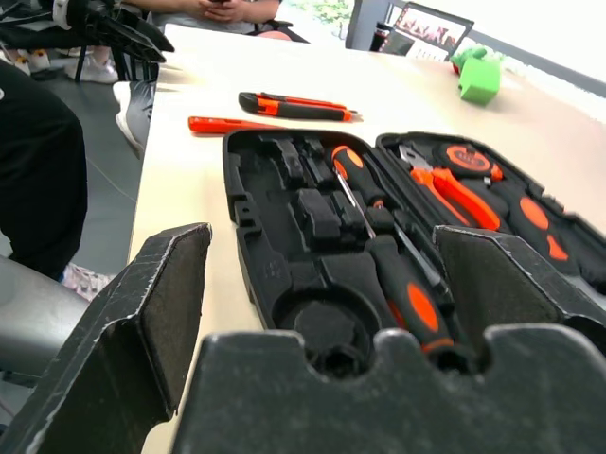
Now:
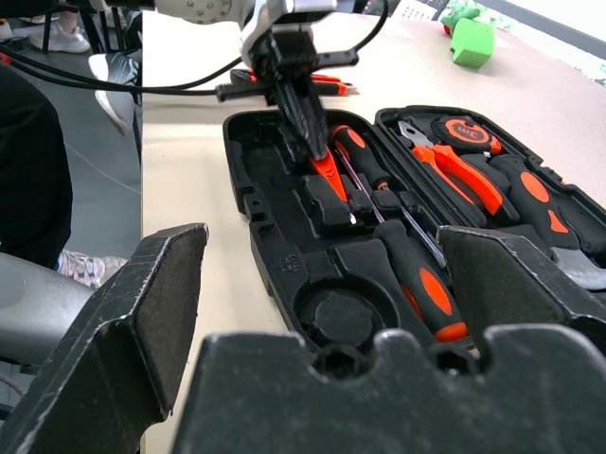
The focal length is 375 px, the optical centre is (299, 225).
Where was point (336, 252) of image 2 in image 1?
[322, 262]
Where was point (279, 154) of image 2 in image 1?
[278, 170]
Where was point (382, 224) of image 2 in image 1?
[372, 239]
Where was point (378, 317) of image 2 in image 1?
[361, 329]
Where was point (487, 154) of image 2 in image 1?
[487, 181]
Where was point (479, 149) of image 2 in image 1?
[479, 176]
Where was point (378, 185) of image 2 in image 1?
[373, 203]
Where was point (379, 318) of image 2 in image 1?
[362, 330]
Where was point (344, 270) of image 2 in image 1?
[329, 280]
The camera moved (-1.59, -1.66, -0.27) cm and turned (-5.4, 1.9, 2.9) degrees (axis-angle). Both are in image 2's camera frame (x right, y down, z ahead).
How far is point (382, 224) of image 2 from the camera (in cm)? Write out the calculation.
Same point in image 1: (372, 239)
Lens distortion: small
Without the rotation = (372, 239) rotated by (5.4, -1.9, -2.9) degrees = (359, 200)
Disparity in y = 200 - 224 = -24 px
Pixels from centre = 200 - 225 = -25 px
Depth = (focal length · move down - pixels from centre · move ahead) / disparity = (375 · (-1.66) - (-25) · (-0.27)) / (-24) = (-622.5 - 6.75) / (-24) = -629.25 / (-24) = 26.2 cm
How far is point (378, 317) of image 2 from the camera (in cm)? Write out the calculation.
Same point in image 1: (361, 329)
Lens distortion: small
Without the rotation = (361, 329) rotated by (5.4, -1.9, -2.9) degrees = (351, 289)
Disparity in y = 289 - 317 = -28 px
Pixels from centre = 289 - 225 = 64 px
Depth = (focal length · move down - pixels from centre · move ahead) / disparity = (375 · (-1.66) - 64 · (-0.27)) / (-28) = (-622.5 - (-17.28)) / (-28) = -605.22 / (-28) = 21.6 cm
